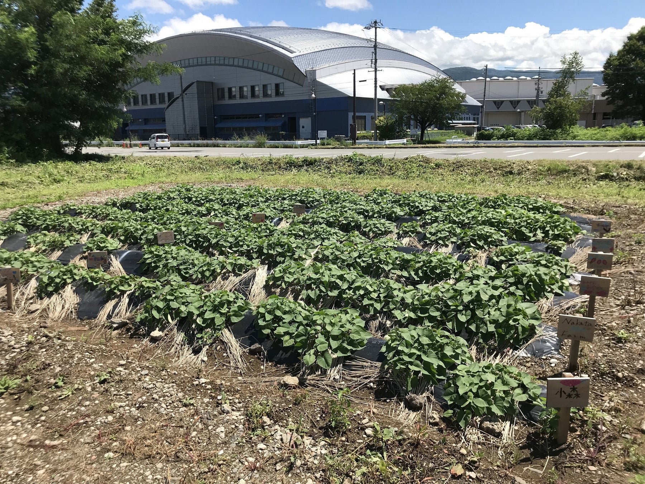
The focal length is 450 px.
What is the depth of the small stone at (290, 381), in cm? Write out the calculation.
Edge pixels: (279, 381), (298, 381)
Actual span ≈ 15.3 cm
Span in the image = 298 - 279 = 19 px
Depth = focal length * actual span / span in the image = 450 * 15.3 / 19 = 362.4 cm
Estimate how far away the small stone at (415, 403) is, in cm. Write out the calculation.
Edge pixels: (405, 402), (424, 402)
Actual span ≈ 13.8 cm
Span in the image = 424 - 405 = 19 px
Depth = focal length * actual span / span in the image = 450 * 13.8 / 19 = 326.8 cm
